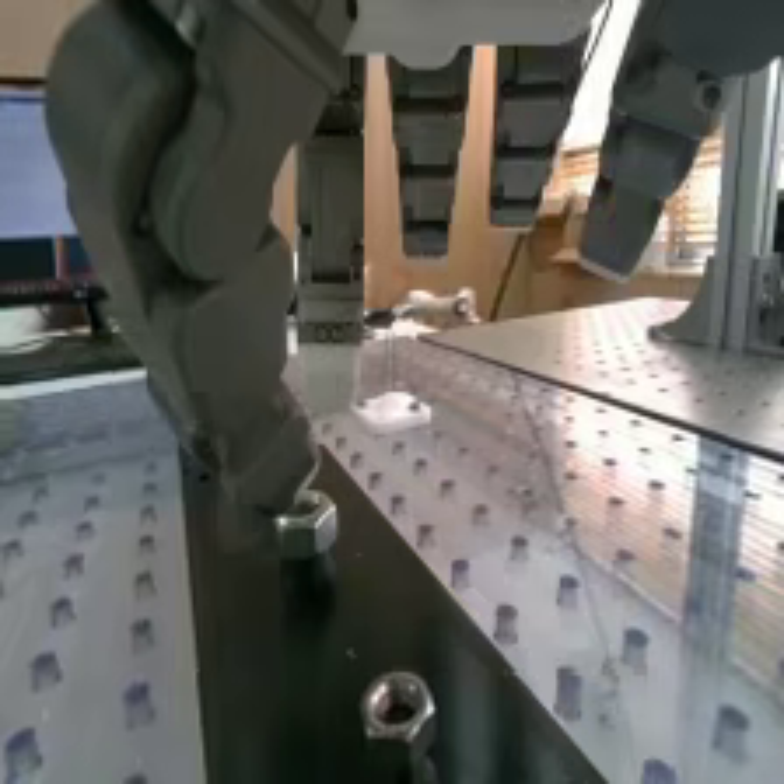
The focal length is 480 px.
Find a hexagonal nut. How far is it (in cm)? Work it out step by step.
Location: (397, 708)
Edges: (362, 717), (435, 717)
Size in the image = 435 - 362 = 73 px
Actual size ≈ 1.3 cm
Depth = focal length * actual size / size in the image = 480 * 1.3 / 73 = 8.5 cm
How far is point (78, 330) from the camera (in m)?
1.12
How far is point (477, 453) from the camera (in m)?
0.25
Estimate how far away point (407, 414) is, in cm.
28.8
